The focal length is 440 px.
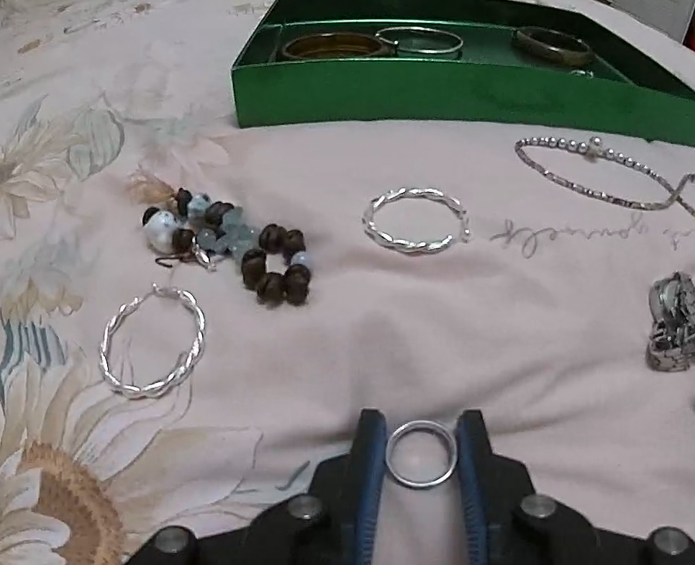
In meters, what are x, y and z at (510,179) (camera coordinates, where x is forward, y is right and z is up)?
(0.183, 0.071, 0.047)

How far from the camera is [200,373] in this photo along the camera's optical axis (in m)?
0.122

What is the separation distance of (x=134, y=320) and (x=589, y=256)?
0.165 m

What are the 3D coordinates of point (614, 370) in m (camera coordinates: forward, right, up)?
(0.119, 0.083, -0.027)

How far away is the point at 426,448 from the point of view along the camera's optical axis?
106 mm

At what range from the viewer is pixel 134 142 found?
0.689 ft

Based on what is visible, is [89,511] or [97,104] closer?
[89,511]

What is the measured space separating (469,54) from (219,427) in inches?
12.38

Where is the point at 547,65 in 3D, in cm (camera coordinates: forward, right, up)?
(30.1, 15.4, 18.0)

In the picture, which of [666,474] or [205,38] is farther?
[205,38]

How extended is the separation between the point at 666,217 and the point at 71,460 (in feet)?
0.837

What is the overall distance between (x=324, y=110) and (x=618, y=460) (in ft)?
0.660

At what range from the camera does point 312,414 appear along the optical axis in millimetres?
113

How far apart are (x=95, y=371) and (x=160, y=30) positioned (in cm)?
40.3

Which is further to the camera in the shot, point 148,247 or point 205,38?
point 205,38

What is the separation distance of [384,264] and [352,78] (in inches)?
4.39

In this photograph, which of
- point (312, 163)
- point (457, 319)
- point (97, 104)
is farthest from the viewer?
point (97, 104)

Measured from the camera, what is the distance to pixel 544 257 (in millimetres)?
151

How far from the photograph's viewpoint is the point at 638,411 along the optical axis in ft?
0.358

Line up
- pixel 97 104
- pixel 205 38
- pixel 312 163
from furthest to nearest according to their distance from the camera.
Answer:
pixel 205 38
pixel 97 104
pixel 312 163

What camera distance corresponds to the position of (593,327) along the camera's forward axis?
0.130 metres

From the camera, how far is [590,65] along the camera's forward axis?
1.019 ft

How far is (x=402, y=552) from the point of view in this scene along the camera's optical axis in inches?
3.48
